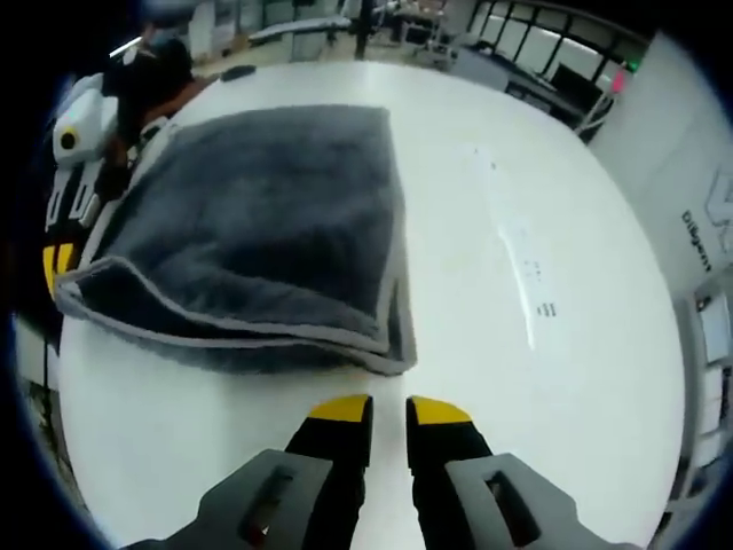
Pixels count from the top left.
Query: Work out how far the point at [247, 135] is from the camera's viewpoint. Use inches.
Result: approximately 9.0 in
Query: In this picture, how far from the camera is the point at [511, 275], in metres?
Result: approximately 0.199 m
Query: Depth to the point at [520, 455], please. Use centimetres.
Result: approximately 13.3 cm
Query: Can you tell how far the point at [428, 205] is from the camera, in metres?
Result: approximately 0.217 m
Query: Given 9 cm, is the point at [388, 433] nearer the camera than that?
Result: no
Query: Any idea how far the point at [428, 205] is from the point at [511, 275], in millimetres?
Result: approximately 100 mm
